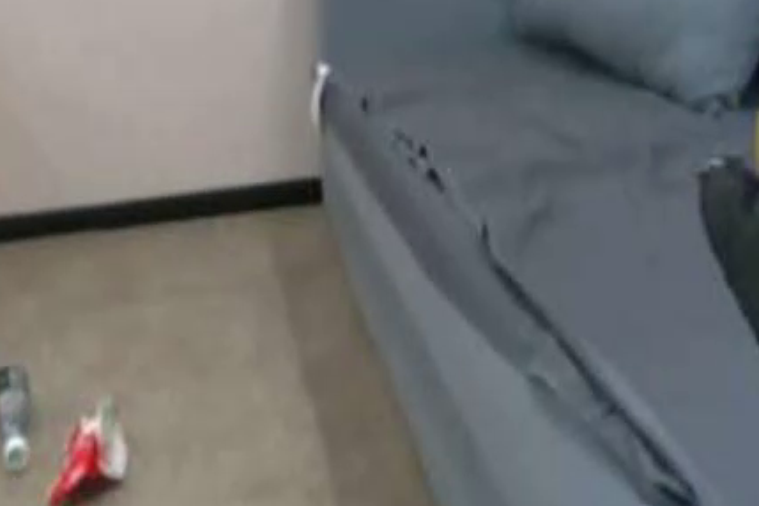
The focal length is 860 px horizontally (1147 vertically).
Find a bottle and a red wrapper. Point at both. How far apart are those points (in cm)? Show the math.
Bottle: at (13, 400), depth ≈ 125.7 cm
Red wrapper: at (96, 459), depth ≈ 112.9 cm
Gap in the image plane ≈ 15.1 cm
Depth gap = 125.7 − 112.9 = 12.8 cm
Distance = √(gap in the image plane² + depth gap²) = √(15.1² + 12.8²) = 19.8 cm
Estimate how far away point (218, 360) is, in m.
1.43
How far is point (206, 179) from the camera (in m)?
1.99
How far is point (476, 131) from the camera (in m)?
1.14
